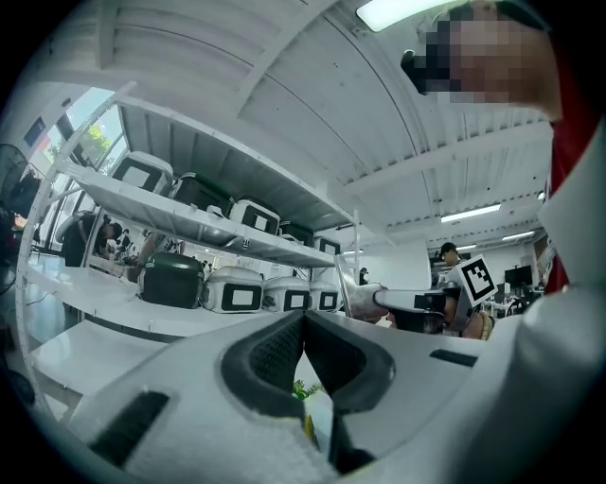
Operator: What's the z-distance of the surface at (342, 133) from the camera? Use meters.
Robot: roughly 1.45 m
Operator: Depth check: is the surface at (323, 342) in front of the surface at (366, 202) from the camera's point of view?
Robot: yes
Operator: camera to the surface at (247, 190) distance pls
Use meters.
Robot: roughly 1.02 m
Operator: Which is closer to the camera if you compare the surface at (276, 112) and the surface at (392, 230)?
Robot: the surface at (276, 112)
